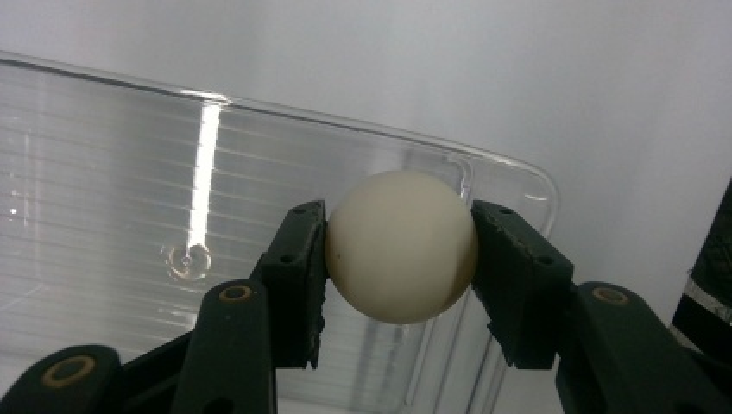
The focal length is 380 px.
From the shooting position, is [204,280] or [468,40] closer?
[468,40]

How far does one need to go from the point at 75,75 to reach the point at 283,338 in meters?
0.175

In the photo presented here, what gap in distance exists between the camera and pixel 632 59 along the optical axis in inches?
6.84

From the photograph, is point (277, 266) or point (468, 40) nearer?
point (277, 266)

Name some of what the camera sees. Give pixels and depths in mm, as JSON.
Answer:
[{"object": "white ball", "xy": [401, 247], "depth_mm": 73}]

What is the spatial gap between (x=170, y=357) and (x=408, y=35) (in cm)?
15.7

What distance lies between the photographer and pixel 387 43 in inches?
6.71

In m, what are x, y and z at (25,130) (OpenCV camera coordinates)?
(-0.161, -0.036, 0.176)

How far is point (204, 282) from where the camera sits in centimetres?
19.6

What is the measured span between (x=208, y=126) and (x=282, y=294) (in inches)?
5.15

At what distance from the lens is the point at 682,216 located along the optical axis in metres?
0.193

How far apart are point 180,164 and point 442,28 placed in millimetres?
139

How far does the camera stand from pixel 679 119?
18.1cm

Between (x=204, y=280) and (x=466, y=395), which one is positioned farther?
(x=466, y=395)

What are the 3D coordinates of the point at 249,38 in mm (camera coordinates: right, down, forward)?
(-53, -76, 169)

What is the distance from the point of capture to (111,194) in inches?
7.23

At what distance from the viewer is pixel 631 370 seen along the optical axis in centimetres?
5.0

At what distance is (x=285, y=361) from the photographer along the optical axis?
7.7 centimetres
